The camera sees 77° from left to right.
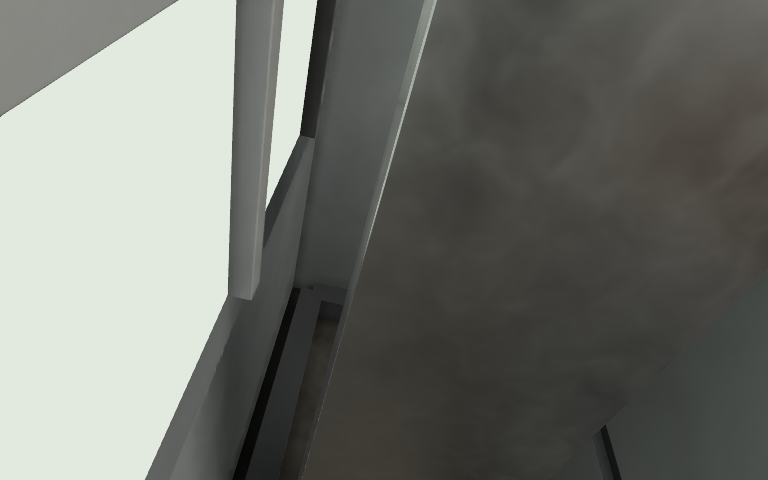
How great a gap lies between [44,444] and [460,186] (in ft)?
1.026

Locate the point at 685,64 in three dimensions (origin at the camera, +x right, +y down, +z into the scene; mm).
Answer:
(202, -117, 325)

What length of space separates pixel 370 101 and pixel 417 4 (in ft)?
1.149

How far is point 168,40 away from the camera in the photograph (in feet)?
0.762

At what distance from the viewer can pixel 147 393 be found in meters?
0.320

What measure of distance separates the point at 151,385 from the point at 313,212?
1722 millimetres

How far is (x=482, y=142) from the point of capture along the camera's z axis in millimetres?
374

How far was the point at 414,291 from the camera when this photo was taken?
484 millimetres

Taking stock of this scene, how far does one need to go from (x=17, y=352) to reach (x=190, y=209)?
16.3cm

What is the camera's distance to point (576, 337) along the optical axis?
1.670 feet

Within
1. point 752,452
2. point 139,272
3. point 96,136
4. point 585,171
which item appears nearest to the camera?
point 96,136

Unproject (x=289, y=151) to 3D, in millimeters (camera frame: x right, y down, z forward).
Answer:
(-137, -128, 704)

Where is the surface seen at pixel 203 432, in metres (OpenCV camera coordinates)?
(-0.350, 0.374, 0.944)

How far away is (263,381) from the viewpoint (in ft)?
6.322

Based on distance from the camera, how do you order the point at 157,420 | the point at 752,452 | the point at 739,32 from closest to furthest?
the point at 739,32 < the point at 157,420 < the point at 752,452

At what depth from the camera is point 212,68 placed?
0.991 ft

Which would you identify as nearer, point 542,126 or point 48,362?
point 48,362

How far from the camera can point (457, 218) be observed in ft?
1.385

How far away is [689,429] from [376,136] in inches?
50.24

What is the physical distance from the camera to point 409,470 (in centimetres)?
73.0

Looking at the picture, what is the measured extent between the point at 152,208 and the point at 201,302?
16.4cm

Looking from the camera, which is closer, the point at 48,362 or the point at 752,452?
the point at 48,362

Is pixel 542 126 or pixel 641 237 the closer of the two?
pixel 542 126
